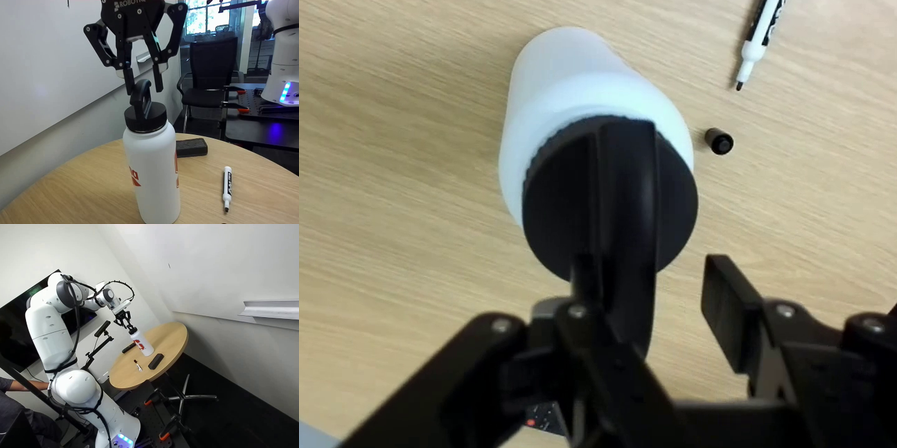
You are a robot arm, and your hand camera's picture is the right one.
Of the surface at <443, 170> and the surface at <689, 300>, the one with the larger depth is the surface at <689, 300>.
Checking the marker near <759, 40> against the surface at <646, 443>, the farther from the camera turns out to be the marker near <759, 40>.
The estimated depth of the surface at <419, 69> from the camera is 38.7 centimeters.
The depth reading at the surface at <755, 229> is 49.3 centimeters.
